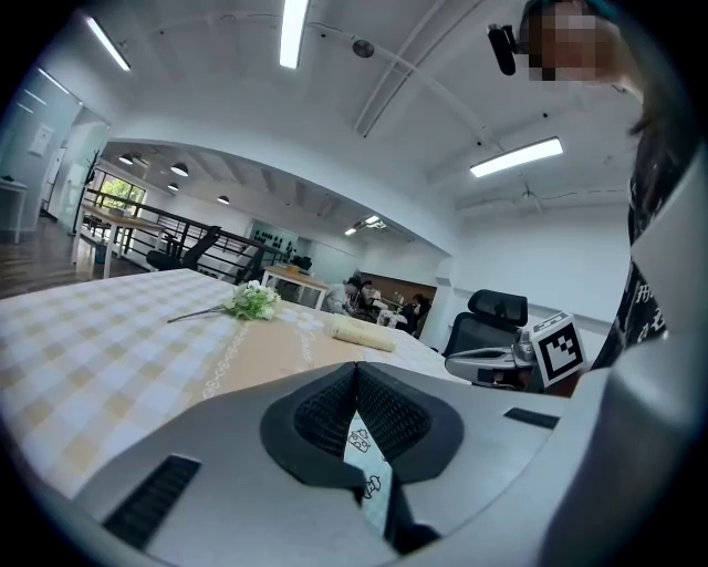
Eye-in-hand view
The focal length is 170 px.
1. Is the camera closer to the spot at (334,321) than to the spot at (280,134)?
yes
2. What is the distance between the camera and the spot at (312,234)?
around 4.96 m
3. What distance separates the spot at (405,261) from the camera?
around 4.79 m
